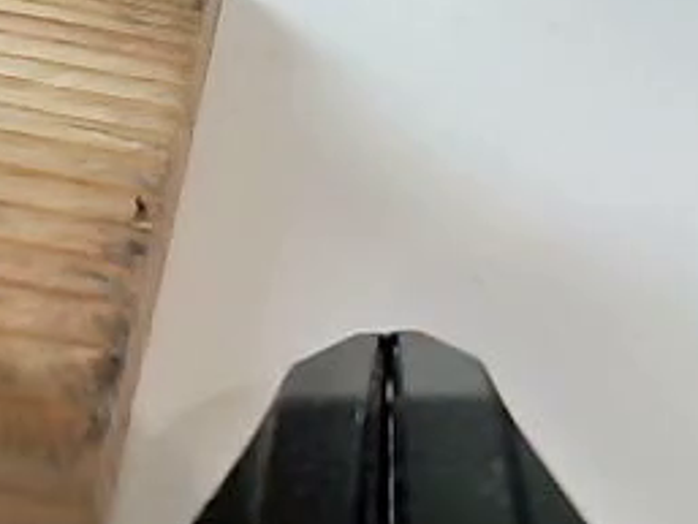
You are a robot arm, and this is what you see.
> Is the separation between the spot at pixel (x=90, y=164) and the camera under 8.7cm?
nope
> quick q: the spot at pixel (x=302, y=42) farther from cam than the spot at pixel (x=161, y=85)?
yep
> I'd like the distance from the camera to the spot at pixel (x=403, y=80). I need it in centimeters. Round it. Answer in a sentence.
Along the camera's viewing axis, the spot at pixel (x=403, y=80) is 19cm out.
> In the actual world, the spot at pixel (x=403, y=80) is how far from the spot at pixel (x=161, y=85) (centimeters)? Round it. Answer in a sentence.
The 3D distance between the spot at pixel (x=403, y=80) and the spot at pixel (x=161, y=85) comes to 7cm.
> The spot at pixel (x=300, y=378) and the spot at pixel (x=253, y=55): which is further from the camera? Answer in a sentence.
Comparing the spot at pixel (x=253, y=55) and the spot at pixel (x=300, y=378), the more distant object is the spot at pixel (x=253, y=55).
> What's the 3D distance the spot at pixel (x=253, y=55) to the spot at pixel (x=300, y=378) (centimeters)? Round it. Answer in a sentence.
A straight line from the spot at pixel (x=253, y=55) to the spot at pixel (x=300, y=378) would be 11cm long.
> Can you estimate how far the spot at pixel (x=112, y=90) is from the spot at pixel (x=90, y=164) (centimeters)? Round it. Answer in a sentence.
The Euclidean distance from the spot at pixel (x=90, y=164) to the spot at pixel (x=112, y=90) measures 2cm.
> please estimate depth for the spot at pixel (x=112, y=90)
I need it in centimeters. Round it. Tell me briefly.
The depth of the spot at pixel (x=112, y=90) is 13cm.
